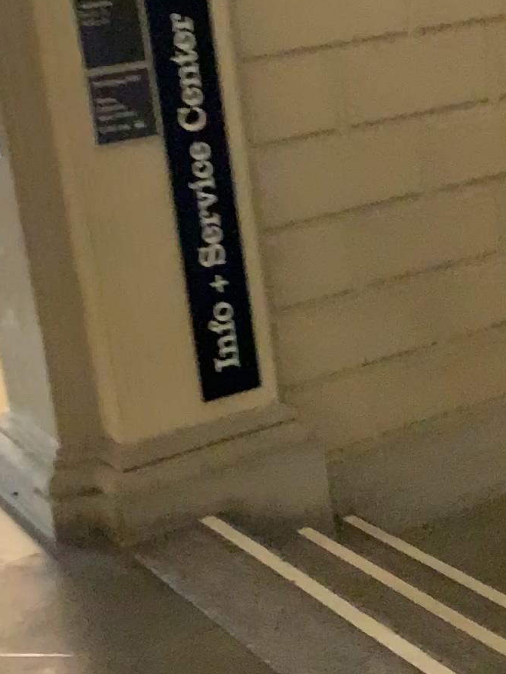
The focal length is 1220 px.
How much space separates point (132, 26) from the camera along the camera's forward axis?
3531mm

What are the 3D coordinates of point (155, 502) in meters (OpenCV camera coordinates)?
(-0.29, 0.50, 3.70)

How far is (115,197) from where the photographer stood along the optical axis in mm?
3581

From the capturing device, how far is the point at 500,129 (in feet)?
14.6

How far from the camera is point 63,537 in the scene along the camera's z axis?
3.73m

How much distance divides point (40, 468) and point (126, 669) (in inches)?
42.9

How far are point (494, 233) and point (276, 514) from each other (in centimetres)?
141

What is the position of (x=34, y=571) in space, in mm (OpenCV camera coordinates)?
(-627, 674, 3531)

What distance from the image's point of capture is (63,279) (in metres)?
3.60

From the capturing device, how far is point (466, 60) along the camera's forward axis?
431 cm

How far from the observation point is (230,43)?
383 cm

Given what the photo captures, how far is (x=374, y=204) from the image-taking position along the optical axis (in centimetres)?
422

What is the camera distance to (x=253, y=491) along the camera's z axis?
12.5 feet

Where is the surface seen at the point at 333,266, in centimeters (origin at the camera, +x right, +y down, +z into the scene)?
(28, -24, 417)
